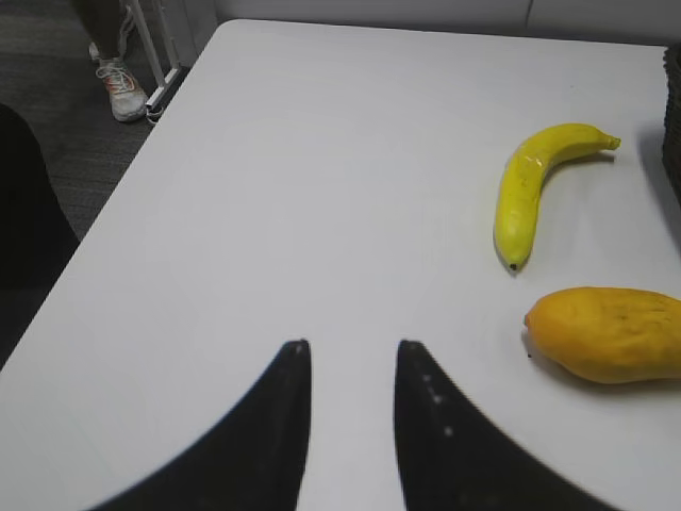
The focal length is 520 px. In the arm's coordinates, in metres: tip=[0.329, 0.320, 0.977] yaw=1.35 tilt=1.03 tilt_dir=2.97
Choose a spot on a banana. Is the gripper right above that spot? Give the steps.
Banana: pixel (535, 187)
Spot straight below the gripper: below the image
Error right in the image ~ 0.131 m
Error up in the image ~ 0.231 m
Image right, in the arm's axes = (cos(yaw), sin(yaw)) = (cos(1.35), sin(1.35)) = (0.219, 0.976)
Image up, in the arm's axes = (-sin(yaw), cos(yaw)) = (-0.976, 0.219)
Move = error right * image right + error up * image up = 0.131 * (0.219, 0.976) + 0.231 * (-0.976, 0.219) = (-0.197, 0.178) m
Target = tip + move = (0.329, 0.320) + (-0.197, 0.178) = (0.132, 0.498) m
Length of the move = sqrt((-0.197)**2 + 0.178**2) = 0.266 m
Lined up (within 0.02 m)? 0.266 >= 0.02, so no
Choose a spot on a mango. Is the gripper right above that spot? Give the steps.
Mango: pixel (607, 333)
Spot straight below the gripper: below the image
Error right in the image ~ 0.134 m
Error up in the image ~ 0.096 m
Image right, in the arm's axes = (cos(yaw), sin(yaw)) = (cos(1.35), sin(1.35)) = (0.219, 0.976)
Image up, in the arm's axes = (-sin(yaw), cos(yaw)) = (-0.976, 0.219)
Move = error right * image right + error up * image up = 0.134 * (0.219, 0.976) + 0.096 * (-0.976, 0.219) = (-0.064, 0.152) m
Target = tip + move = (0.329, 0.320) + (-0.064, 0.152) = (0.265, 0.472) m
Length of the move = sqrt((-0.064)**2 + 0.152**2) = 0.165 m
Lined up (within 0.02 m)? 0.165 >= 0.02, so no
